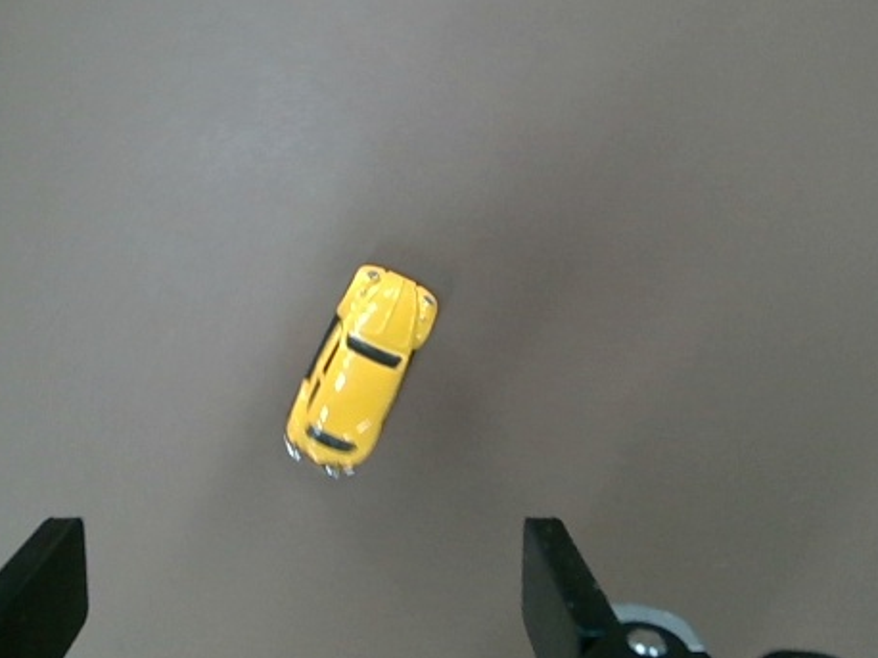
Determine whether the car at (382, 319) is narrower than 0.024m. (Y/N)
N

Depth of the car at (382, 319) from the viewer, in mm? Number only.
367

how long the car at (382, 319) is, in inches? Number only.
4.2

